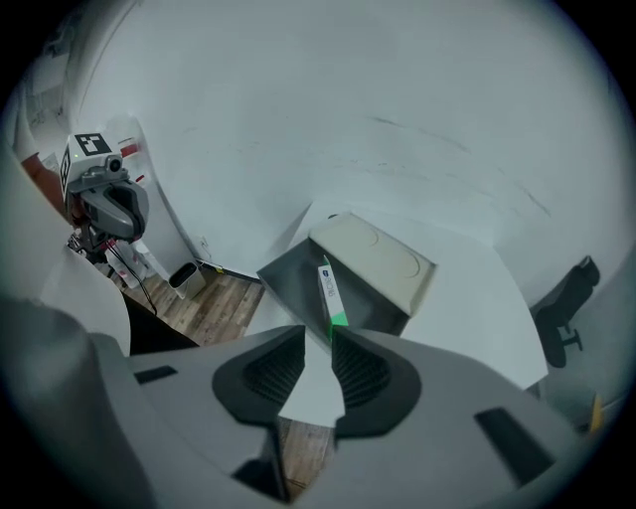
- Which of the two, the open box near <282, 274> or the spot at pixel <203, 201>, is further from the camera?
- The spot at pixel <203, 201>.
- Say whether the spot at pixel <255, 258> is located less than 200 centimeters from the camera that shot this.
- Yep.
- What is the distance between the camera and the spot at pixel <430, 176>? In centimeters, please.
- 38.0 centimeters.
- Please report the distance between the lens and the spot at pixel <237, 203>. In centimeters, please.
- 62.1 centimeters.
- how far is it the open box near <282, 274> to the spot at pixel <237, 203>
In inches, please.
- 20.8 inches.
